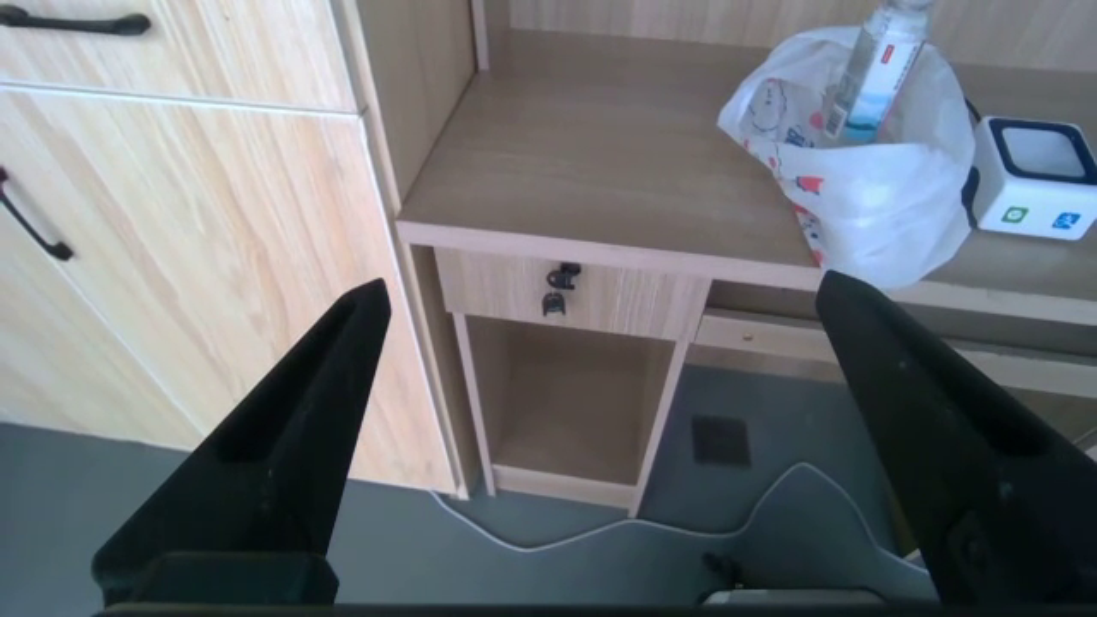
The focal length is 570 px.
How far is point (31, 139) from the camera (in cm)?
49.4
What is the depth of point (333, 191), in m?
0.492
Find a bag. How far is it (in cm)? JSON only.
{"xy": [875, 194], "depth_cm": 41.5}
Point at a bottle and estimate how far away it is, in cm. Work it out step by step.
Location: (897, 26)
Edge pixels: (851, 58), (901, 83)
Apparent size = √((901 − 851)² + (83 − 58)²) = 56 px
True size ≈ 4.8 cm
Depth = focal length × true size / apparent size = 570 × 4.8 / 56 = 48.9 cm
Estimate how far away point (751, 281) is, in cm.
50.0
